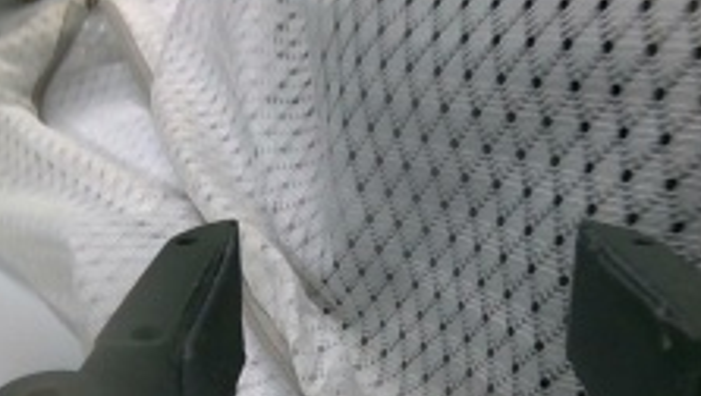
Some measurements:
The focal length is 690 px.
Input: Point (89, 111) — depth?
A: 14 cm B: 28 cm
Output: B
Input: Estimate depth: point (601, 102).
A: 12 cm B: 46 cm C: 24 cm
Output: A
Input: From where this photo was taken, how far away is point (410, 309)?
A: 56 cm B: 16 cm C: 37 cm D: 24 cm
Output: B
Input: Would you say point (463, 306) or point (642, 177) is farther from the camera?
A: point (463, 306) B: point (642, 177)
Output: A
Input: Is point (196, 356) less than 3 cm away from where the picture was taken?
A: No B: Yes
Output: A
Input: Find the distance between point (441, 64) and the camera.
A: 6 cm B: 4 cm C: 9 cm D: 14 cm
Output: D
